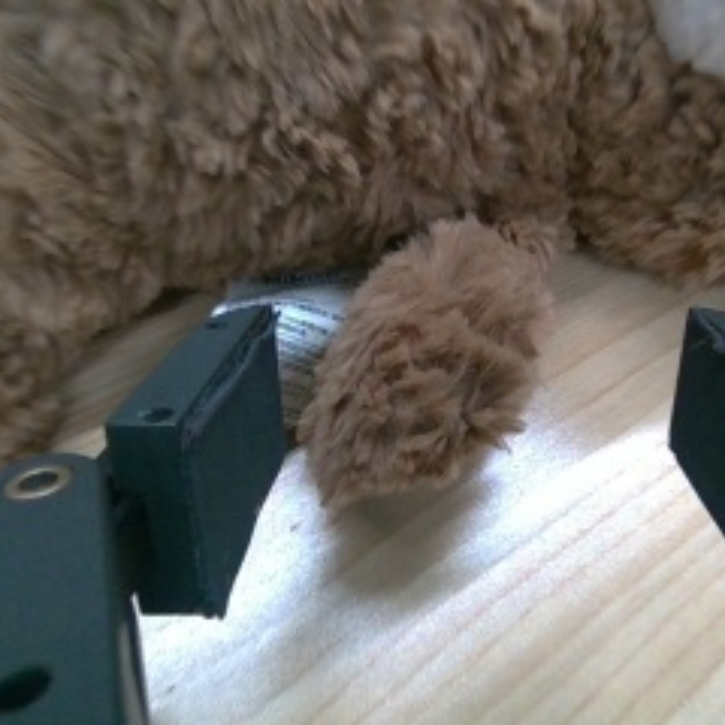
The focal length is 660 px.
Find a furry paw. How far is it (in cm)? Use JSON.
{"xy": [433, 364], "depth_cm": 11.3}
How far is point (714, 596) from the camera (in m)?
0.151
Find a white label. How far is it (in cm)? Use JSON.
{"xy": [303, 309], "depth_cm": 14.5}
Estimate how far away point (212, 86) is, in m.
0.119
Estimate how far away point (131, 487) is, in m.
0.073
